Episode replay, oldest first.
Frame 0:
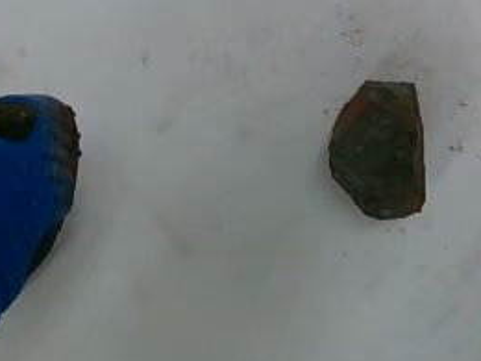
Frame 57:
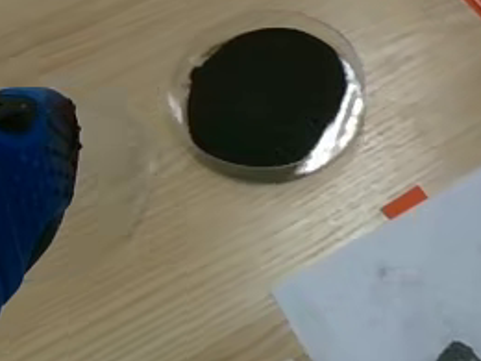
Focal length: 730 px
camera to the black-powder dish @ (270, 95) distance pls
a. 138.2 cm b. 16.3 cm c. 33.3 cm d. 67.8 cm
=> c
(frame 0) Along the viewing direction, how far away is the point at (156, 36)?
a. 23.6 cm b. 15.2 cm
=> b
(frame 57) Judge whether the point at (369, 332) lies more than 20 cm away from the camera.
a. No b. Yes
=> b
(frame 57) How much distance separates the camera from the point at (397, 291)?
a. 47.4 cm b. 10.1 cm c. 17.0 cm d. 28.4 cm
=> d
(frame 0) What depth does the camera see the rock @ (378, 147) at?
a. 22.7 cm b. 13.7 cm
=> b
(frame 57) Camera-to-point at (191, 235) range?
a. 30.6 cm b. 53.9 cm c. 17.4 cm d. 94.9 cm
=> a
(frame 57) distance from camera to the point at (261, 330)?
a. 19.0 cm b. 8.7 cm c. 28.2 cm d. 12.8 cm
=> c
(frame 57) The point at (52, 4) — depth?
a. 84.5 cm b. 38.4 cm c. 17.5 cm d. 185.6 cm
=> b
